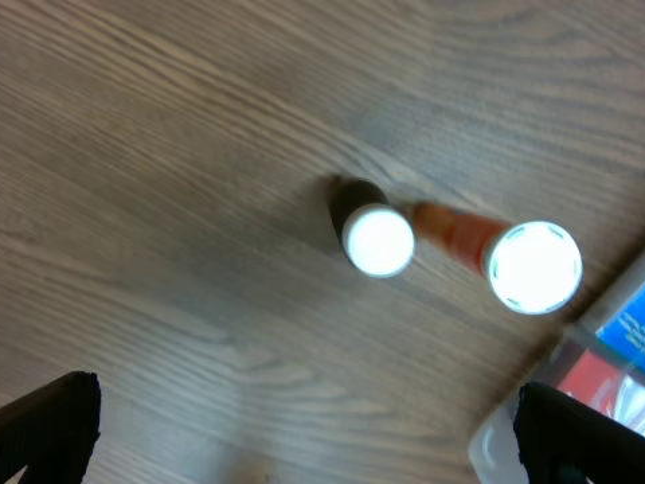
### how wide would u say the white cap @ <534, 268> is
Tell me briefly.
The white cap @ <534, 268>: about 3.4 cm.

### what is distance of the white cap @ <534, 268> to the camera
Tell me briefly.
It's roughly 16.2 cm from the lens.

